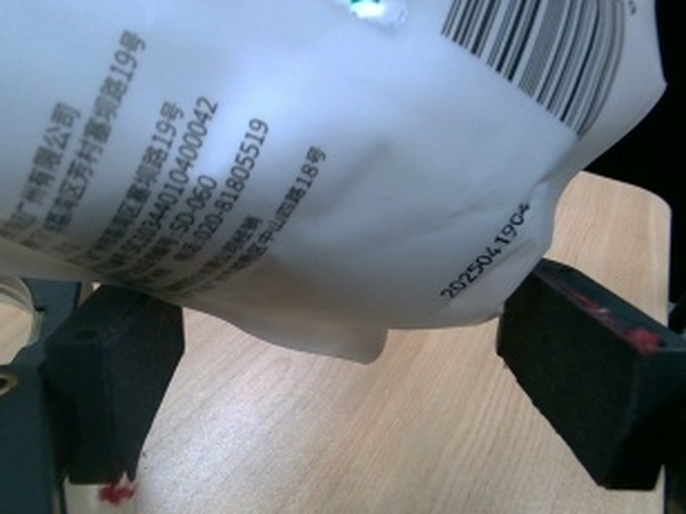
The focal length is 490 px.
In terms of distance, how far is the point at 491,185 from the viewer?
71 mm

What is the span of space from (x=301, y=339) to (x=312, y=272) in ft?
0.080

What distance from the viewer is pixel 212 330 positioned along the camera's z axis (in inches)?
7.98

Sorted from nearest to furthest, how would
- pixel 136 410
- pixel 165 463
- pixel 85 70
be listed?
pixel 85 70 → pixel 136 410 → pixel 165 463

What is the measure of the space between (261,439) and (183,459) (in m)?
0.027

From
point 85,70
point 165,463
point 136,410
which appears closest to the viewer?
point 85,70

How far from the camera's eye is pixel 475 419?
0.187m

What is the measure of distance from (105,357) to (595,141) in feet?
0.252

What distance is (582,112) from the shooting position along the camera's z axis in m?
0.073

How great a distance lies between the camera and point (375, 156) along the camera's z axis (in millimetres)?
63

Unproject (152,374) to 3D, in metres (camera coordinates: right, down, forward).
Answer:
(-0.031, 0.019, 0.075)

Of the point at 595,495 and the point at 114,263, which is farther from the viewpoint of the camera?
the point at 595,495

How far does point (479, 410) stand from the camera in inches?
7.49

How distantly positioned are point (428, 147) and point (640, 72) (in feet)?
0.119

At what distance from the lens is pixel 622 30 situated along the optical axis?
0.237 ft

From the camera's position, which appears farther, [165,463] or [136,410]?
[165,463]

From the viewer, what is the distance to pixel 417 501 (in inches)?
6.22

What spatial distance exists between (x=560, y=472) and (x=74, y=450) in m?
0.165

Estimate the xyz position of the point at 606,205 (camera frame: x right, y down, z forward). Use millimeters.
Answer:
(170, -33, 331)

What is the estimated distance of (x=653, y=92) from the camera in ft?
0.258

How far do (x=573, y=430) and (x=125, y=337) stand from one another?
7.2cm

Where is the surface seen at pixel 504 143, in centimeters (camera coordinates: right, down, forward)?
(2.2, -1.6, 7.0)

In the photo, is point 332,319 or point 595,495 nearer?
point 332,319
